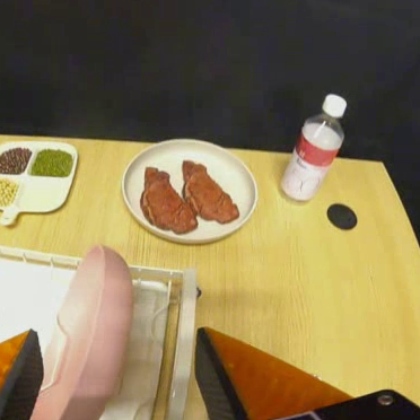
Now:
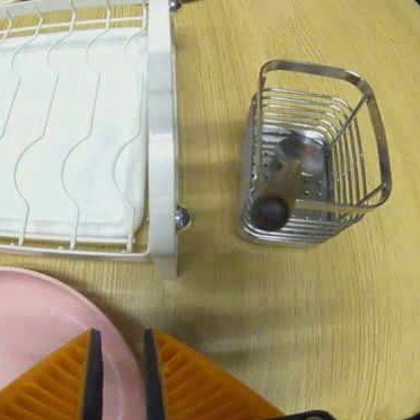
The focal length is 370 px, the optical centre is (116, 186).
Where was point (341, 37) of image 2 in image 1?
[329, 283]
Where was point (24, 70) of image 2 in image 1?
[60, 302]
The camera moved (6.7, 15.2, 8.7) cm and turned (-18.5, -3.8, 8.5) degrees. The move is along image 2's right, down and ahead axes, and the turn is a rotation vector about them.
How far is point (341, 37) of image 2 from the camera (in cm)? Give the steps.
In image 1: (329, 283)
Lens distortion: too large to triangulate
Estimated depth: about 31.3 cm
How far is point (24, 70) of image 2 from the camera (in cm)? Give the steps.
In image 1: (60, 302)
Lens distortion: too large to triangulate
Estimated depth: about 33.6 cm
